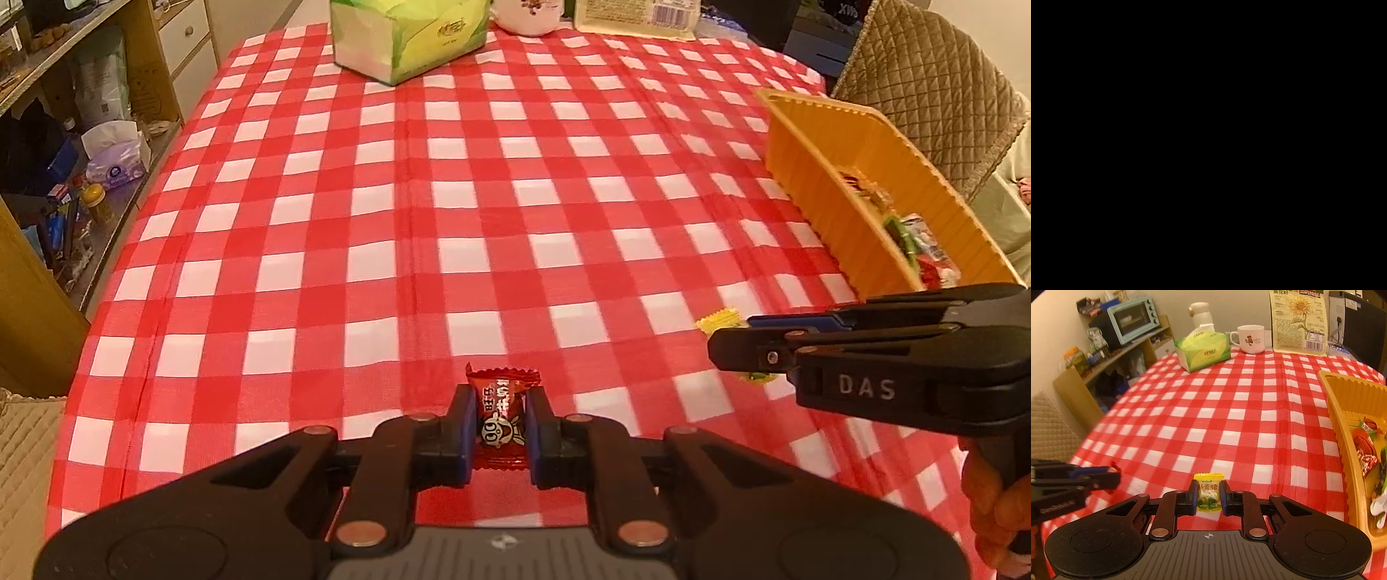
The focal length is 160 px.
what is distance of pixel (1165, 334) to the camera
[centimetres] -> 113.9 centimeters
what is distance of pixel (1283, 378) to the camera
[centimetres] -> 32.7 centimeters
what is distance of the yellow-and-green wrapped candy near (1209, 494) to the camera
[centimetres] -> 12.8 centimeters
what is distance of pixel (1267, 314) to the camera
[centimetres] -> 83.2 centimeters
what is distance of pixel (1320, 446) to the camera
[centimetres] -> 20.7 centimeters
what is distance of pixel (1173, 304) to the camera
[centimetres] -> 94.0 centimeters
